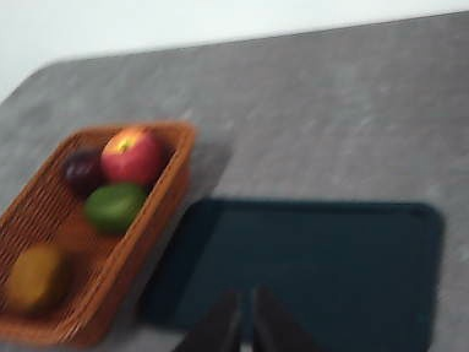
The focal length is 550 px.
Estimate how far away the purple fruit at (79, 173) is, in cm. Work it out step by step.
Physical size ≈ 4.3 cm
Edge pixels: (64, 176), (100, 171)
Size in pixels = √((100 - 64)² + (176 - 171)²) = 36 px
Depth = focal length × physical size / size in pixels = 550 × 4.3 / 36 = 65.7 cm
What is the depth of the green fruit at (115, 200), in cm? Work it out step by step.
Physical size ≈ 5.6 cm
Edge pixels: (98, 229), (126, 183)
Size in pixels = √((126 - 98)² + (229 - 183)²) = 54 px
Depth = focal length × physical size / size in pixels = 550 × 5.6 / 54 = 57.0 cm
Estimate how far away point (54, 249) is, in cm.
55.5
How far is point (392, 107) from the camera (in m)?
0.632
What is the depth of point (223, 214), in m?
0.585
